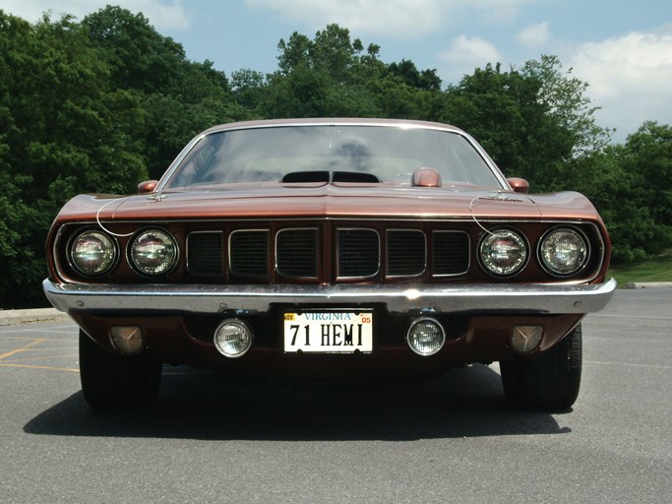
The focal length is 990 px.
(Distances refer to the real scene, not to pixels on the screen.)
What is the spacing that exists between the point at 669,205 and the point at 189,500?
56834 millimetres

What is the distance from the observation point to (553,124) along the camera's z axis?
51.9 meters

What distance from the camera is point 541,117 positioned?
52438 mm

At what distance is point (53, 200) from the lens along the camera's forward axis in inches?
1423

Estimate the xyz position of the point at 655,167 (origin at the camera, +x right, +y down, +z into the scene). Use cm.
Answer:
(1838, -483, 5681)

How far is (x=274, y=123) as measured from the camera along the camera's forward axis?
592cm

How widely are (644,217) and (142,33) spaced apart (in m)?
31.8

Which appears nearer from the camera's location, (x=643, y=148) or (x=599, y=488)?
(x=599, y=488)

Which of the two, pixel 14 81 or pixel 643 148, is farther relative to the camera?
pixel 643 148

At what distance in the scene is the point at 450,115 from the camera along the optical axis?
174 ft

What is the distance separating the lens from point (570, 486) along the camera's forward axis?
11.1 ft

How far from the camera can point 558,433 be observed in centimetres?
433

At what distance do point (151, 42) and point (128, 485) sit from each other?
60.0m

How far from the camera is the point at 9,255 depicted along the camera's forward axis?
1292 inches

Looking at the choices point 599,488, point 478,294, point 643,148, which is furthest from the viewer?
point 643,148

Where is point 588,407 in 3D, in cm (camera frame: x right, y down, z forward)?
(129, 79, 505)

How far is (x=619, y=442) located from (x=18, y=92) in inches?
1446

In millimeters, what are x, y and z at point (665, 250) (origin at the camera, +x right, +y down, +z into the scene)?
(19308, -86, 57906)

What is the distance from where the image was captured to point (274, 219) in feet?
13.5

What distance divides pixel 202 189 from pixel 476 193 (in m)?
1.39

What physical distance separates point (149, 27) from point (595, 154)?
28.2 m

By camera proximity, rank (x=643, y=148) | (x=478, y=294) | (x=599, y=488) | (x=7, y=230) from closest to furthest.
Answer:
(x=599, y=488) → (x=478, y=294) → (x=7, y=230) → (x=643, y=148)

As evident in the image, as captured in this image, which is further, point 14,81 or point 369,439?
point 14,81
